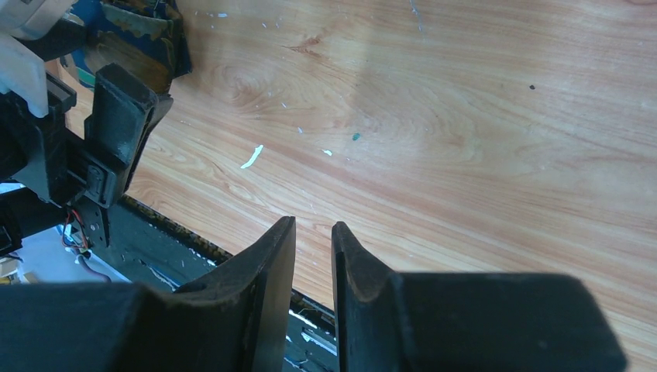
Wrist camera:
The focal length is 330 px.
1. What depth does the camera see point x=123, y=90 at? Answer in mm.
126
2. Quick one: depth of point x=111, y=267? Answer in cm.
47.3
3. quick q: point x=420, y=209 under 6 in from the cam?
no
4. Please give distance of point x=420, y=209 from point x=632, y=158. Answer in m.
0.106
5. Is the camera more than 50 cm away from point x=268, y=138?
no
